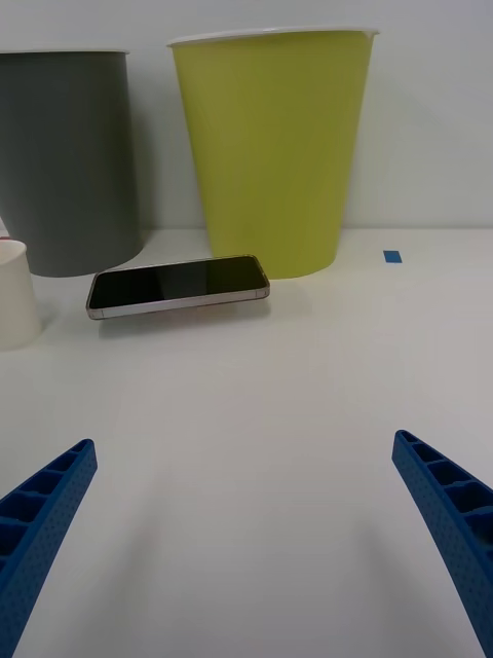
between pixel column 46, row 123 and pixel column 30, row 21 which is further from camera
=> pixel column 30, row 21
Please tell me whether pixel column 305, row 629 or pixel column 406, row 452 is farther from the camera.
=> pixel column 305, row 629
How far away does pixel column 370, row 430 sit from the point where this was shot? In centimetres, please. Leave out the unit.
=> 26.3
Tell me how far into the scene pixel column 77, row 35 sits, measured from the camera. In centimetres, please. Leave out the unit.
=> 50.2
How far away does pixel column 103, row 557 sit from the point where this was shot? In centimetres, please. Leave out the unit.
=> 20.0
